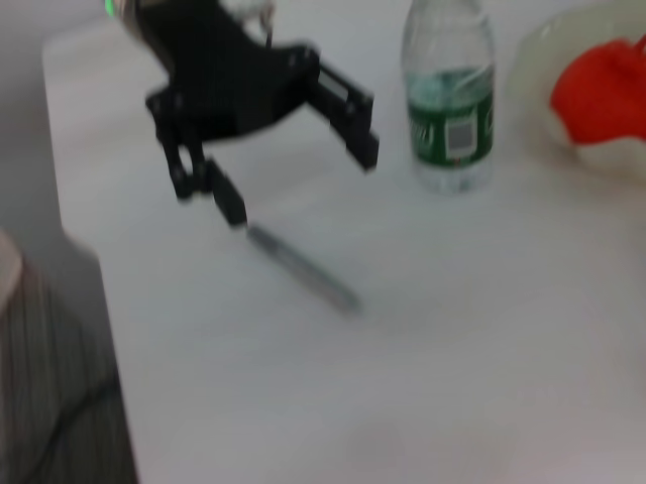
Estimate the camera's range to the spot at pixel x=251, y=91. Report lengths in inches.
11.6
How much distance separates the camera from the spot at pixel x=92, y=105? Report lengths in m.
0.638
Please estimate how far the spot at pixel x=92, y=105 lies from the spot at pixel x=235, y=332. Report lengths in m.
0.362
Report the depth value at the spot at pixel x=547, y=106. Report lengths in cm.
44.3
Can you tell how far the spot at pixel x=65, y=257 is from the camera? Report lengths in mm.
1011
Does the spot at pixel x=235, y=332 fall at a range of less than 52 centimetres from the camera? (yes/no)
yes
